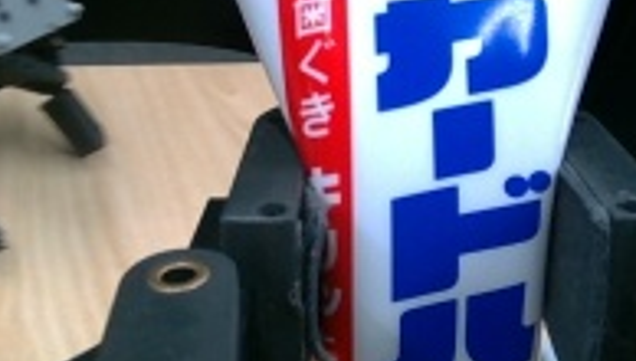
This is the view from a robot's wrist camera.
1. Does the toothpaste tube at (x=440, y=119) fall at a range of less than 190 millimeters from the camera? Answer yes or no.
Yes.
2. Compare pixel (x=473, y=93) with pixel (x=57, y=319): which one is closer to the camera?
Pixel (x=473, y=93).
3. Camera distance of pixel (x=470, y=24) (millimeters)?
73 millimeters.
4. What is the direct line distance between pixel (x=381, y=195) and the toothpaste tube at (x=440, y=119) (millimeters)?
11 millimeters.
